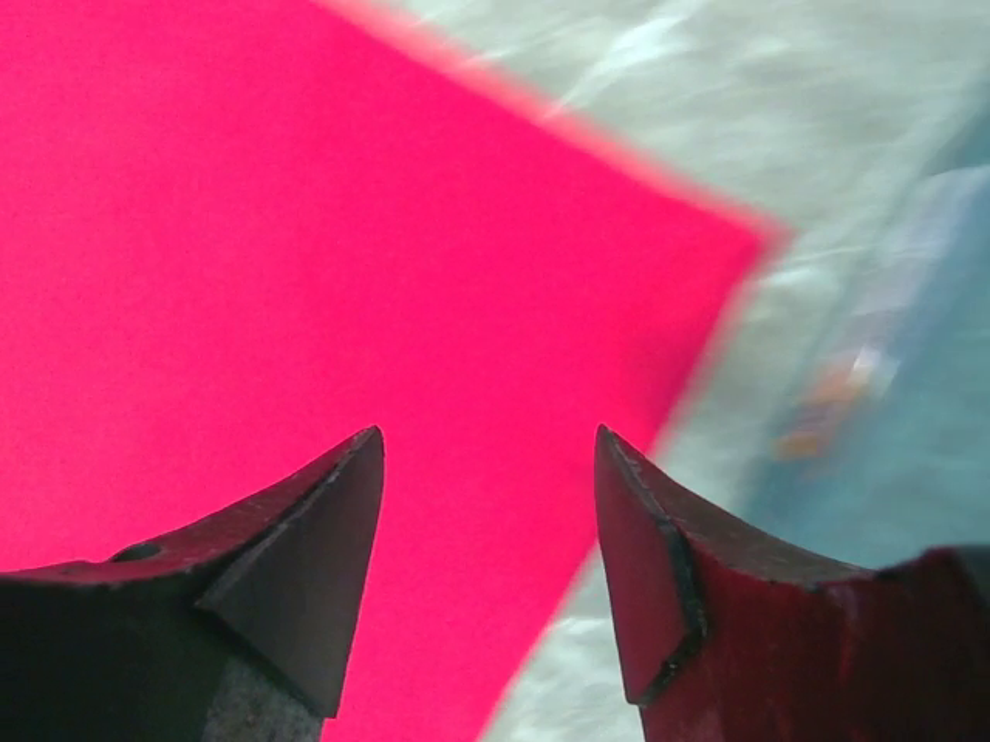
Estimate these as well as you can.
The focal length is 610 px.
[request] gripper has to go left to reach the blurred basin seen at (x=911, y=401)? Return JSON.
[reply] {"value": false}
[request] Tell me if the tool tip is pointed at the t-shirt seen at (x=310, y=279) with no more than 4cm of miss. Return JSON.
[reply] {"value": false}
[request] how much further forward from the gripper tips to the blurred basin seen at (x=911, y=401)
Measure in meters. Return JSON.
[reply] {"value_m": 0.088}
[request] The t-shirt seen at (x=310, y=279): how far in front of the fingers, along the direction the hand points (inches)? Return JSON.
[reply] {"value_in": 4.7}
